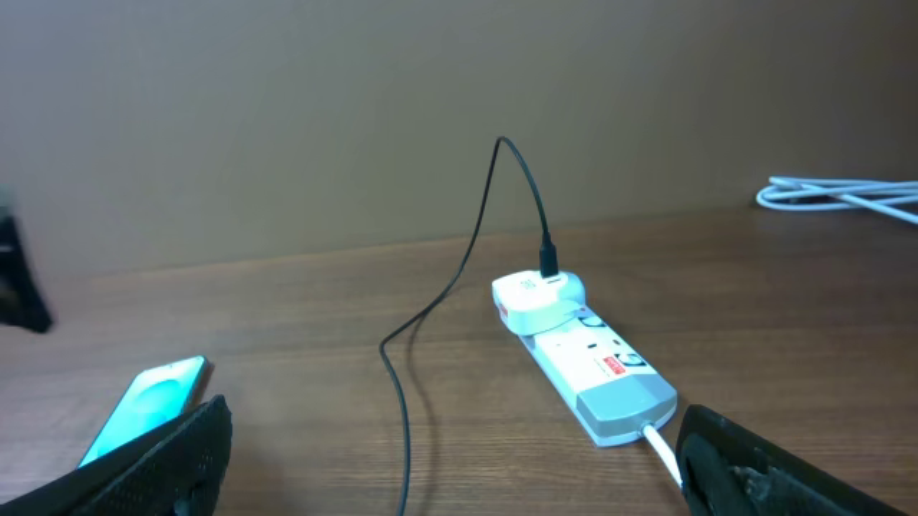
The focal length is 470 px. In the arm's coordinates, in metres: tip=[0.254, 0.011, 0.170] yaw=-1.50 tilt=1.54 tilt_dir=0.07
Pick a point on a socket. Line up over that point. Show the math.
Socket: pixel (591, 363)
Where the gripper would land: below the image
Offset right in the image ≈ 0.075 m
Offset up in the image ≈ 0.196 m
Image right, in the arm's axes = (cos(yaw), sin(yaw)) = (cos(-1.50), sin(-1.50)) = (0.071, -0.997)
Image up, in the arm's axes = (-sin(yaw), cos(yaw)) = (0.997, 0.071)
Move = offset right × image right + offset up × image up = 0.075 × (0.071, -0.997) + 0.196 × (0.997, 0.071) = (0.201, -0.061) m
New position = tip + move = (0.254, 0.011) + (0.201, -0.061) = (0.455, -0.050) m
Length of the move = √(0.201² + (-0.061)²) = 0.210 m
Lined up before moving (within 0.02 m)? 0.210 ≥ 0.02, so no
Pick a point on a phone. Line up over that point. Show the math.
Phone: pixel (145, 409)
Where the gripper would land: below the image
Offset right in the image ≈ -0.294 m
Offset up in the image ≈ 0.225 m
Image right, in the arm's axes = (cos(yaw), sin(yaw)) = (cos(-1.50), sin(-1.50)) = (0.071, -0.997)
Image up, in the arm's axes = (-sin(yaw), cos(yaw)) = (0.997, 0.071)
Move = offset right × image right + offset up × image up = -0.294 × (0.071, -0.997) + 0.225 × (0.997, 0.071) = (0.203, 0.309) m
New position = tip + move = (0.254, 0.011) + (0.203, 0.309) = (0.457, 0.320) m
Length of the move = √(0.203² + 0.309²) = 0.370 m
Lined up before moving (within 0.02 m)? 0.370 ≥ 0.02, so no
